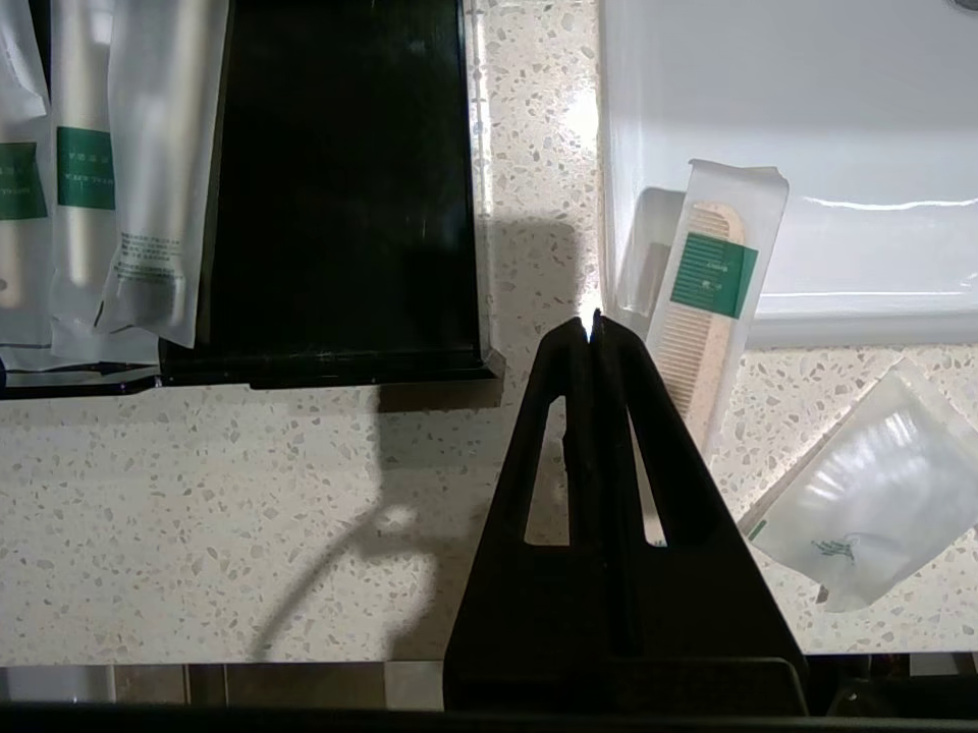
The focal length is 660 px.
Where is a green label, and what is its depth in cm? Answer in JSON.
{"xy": [6, 176], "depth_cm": 24.4}
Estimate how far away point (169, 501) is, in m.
0.28
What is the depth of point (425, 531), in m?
0.27
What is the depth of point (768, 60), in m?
0.38
